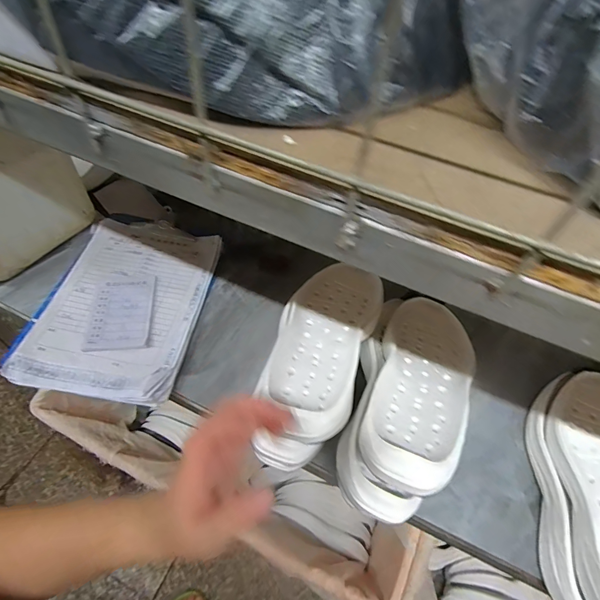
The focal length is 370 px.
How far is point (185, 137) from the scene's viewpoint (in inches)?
6.31

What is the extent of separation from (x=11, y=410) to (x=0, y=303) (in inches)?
47.26

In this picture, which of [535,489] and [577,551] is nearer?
[577,551]

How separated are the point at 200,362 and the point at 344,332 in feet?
0.69

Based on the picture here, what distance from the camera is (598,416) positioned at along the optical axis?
471mm

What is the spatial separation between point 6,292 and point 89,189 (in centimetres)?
24.6

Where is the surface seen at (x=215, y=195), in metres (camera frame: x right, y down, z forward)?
(-0.040, -0.050, 0.177)

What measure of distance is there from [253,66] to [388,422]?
310 mm

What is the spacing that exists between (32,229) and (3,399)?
1.25 metres

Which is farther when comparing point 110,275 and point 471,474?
point 110,275

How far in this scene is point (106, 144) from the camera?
183mm

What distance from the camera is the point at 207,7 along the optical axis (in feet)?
0.44

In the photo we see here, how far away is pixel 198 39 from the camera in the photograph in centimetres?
13.9

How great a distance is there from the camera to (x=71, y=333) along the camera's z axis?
0.53m

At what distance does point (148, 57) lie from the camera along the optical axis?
0.14 meters

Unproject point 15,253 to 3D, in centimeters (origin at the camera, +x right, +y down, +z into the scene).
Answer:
(-46.9, -7.7, 60.9)

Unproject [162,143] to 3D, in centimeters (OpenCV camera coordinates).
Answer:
(-6.3, -7.2, 16.9)

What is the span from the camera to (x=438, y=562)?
103.3cm

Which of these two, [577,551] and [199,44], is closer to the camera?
[199,44]

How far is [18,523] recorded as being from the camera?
30.0 cm

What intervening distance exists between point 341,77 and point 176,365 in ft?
1.44

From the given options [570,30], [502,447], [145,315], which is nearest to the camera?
[570,30]

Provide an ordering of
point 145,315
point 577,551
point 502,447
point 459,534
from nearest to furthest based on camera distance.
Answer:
1. point 577,551
2. point 459,534
3. point 502,447
4. point 145,315
